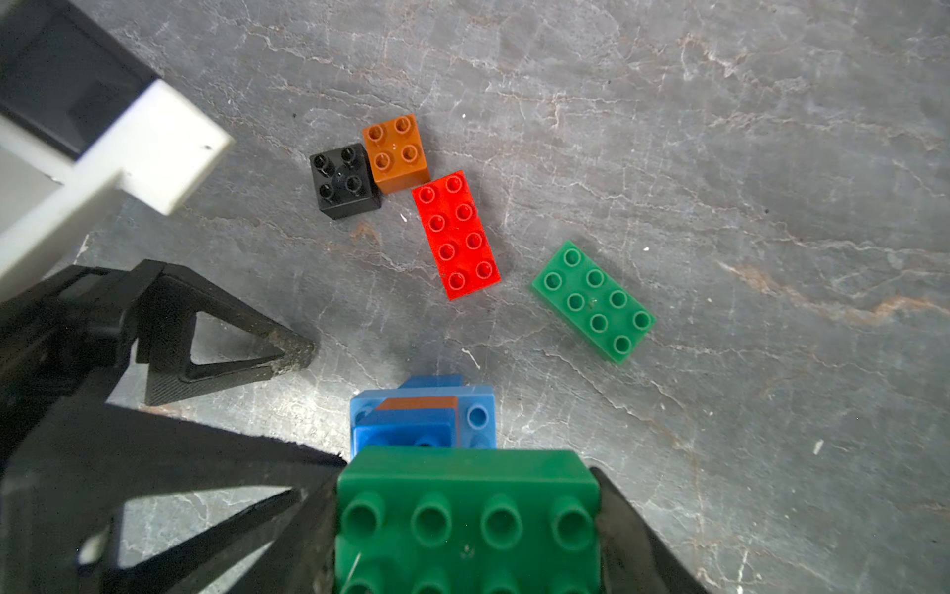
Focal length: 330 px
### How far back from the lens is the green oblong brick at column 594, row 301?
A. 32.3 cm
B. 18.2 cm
B. 18.2 cm

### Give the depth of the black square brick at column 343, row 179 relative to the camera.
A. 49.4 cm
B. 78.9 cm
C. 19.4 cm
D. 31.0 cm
C. 19.4 cm

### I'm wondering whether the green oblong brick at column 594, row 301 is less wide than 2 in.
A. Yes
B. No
A. Yes

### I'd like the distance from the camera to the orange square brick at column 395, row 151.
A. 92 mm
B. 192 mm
B. 192 mm

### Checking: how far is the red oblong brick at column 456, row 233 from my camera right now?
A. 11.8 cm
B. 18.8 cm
B. 18.8 cm

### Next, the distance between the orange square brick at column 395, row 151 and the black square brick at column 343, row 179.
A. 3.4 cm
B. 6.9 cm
A. 3.4 cm

